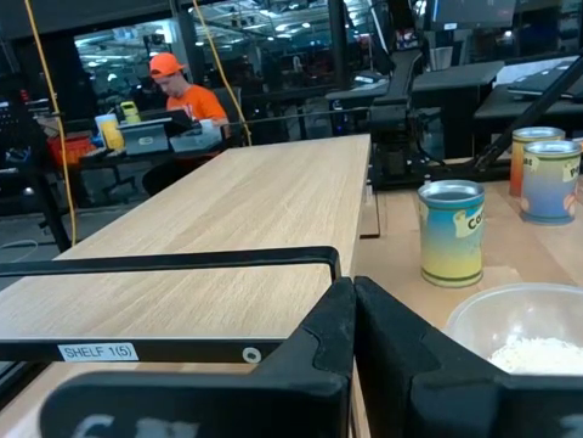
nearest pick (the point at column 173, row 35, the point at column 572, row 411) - The point at column 572, row 411.
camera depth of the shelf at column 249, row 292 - 0.18 metres.
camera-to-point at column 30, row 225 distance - 3.52 metres.
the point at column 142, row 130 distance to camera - 2.04 metres.
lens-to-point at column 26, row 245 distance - 3.09 metres.
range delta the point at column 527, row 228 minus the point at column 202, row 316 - 0.34 metres.
